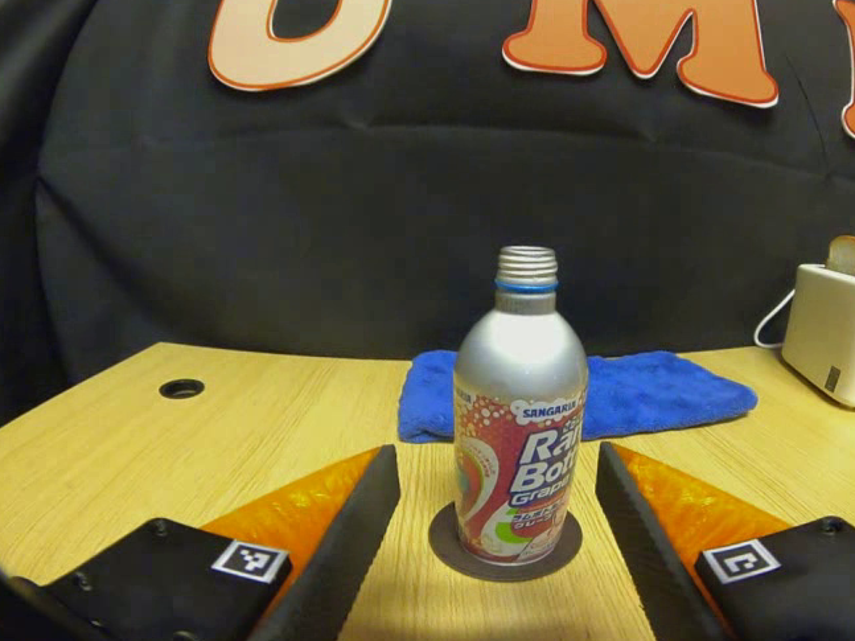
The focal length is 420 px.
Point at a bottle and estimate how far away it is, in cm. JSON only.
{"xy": [522, 372], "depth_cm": 14.8}
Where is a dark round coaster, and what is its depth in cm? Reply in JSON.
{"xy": [446, 541], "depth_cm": 19.1}
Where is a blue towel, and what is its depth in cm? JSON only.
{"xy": [657, 391], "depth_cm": 36.3}
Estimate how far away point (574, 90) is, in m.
0.409
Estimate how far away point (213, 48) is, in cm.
38.1
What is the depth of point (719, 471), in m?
0.254
